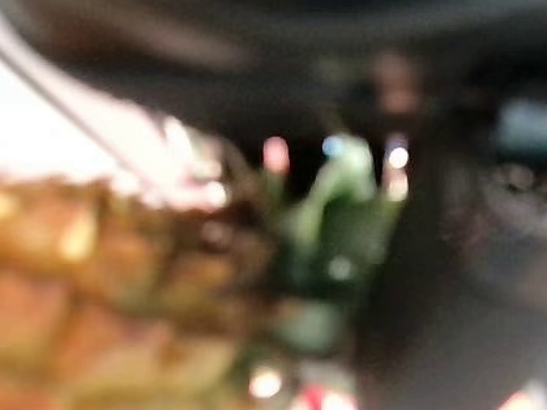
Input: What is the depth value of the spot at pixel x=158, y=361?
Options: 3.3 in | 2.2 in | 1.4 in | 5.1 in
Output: 3.3 in
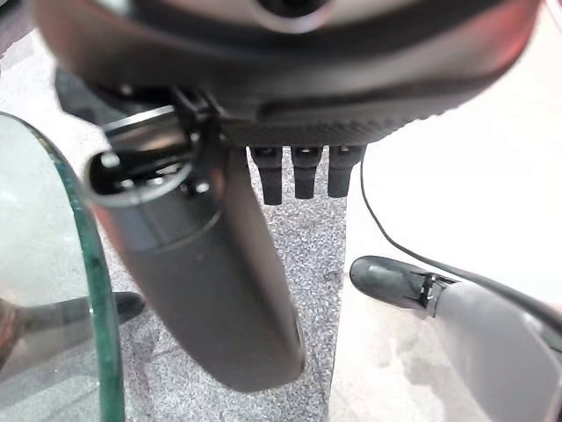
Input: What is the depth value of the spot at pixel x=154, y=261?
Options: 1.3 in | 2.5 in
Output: 2.5 in
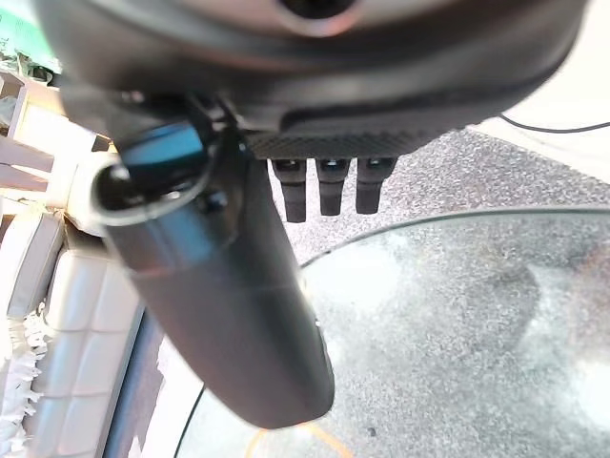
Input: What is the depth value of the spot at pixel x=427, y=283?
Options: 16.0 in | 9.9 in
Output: 16.0 in
